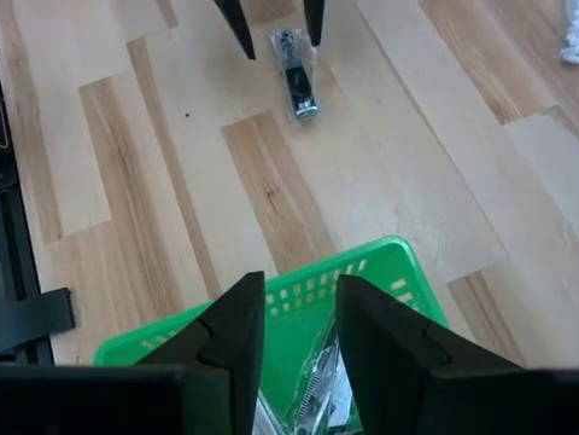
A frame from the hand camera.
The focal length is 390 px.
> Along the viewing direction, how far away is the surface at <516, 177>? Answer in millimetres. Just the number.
261
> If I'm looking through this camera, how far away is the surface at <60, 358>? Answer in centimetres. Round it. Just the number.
22
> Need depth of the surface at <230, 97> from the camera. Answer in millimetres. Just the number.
278
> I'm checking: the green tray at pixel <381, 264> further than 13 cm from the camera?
Yes.
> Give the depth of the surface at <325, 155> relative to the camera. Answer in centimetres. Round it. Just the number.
26
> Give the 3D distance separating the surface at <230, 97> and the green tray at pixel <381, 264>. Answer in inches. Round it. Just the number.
6
